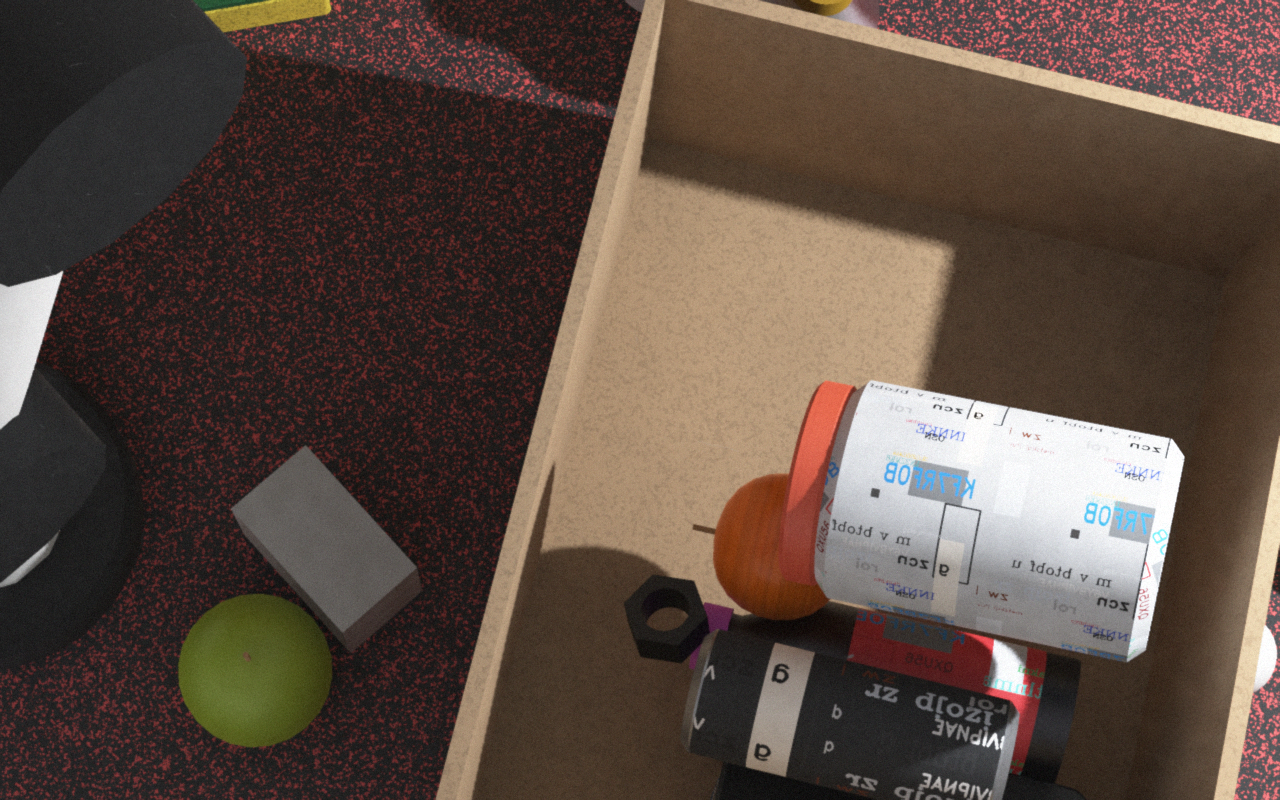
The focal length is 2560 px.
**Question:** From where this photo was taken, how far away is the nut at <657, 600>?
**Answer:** About 1112 millimetres.

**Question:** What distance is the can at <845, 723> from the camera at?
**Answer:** About 1042 millimetres.

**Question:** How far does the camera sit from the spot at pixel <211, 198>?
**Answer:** About 1218 millimetres.

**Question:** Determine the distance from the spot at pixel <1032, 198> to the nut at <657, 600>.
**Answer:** About 262 millimetres.

